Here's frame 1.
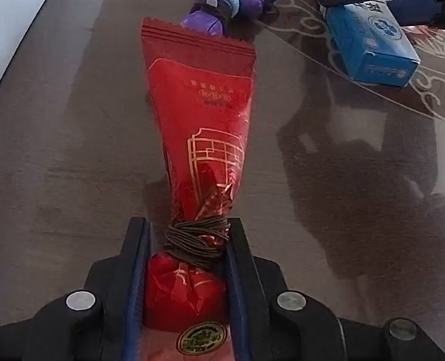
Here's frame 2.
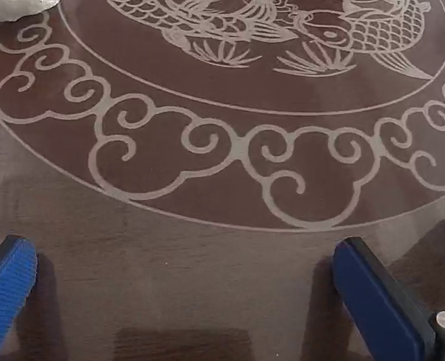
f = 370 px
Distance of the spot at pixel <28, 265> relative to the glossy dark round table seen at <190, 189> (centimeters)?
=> I get 6.1 centimetres.
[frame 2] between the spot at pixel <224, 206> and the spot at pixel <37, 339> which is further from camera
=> The spot at pixel <224, 206>, by depth.
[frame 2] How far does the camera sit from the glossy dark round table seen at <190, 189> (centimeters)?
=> Roughly 13.2 centimetres.
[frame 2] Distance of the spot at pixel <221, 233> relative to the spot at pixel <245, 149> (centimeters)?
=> They're about 3.5 centimetres apart.
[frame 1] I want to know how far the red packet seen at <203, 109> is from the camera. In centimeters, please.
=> Estimated at 10.9 centimetres.
